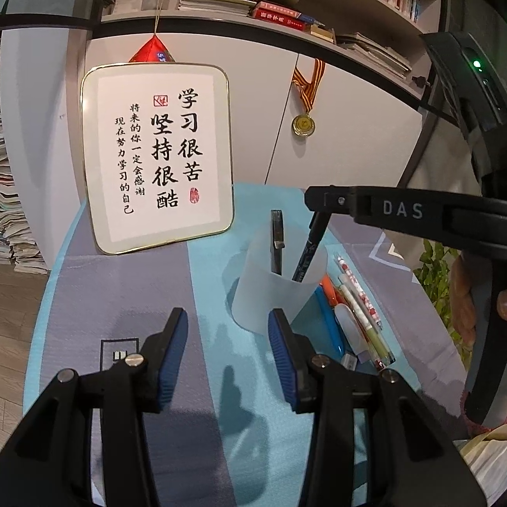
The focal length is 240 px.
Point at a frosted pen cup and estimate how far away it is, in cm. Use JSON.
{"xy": [268, 285], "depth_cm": 18.3}
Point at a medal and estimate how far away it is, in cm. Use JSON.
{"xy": [304, 125], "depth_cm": 55.0}
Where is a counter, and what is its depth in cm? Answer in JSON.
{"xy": [136, 281], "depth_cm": 25.7}
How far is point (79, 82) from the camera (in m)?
0.377
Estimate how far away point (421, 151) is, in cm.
63.1
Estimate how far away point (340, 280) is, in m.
0.316
